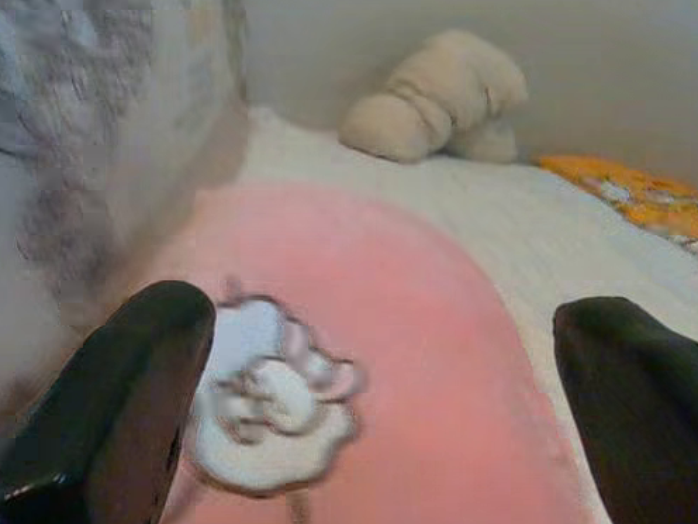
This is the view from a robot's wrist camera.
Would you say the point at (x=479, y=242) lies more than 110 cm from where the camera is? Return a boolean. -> False
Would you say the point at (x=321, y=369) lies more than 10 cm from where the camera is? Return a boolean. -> True
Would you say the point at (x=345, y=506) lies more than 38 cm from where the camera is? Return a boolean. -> False
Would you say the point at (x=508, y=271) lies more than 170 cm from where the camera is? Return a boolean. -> False
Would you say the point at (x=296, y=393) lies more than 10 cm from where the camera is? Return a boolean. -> True
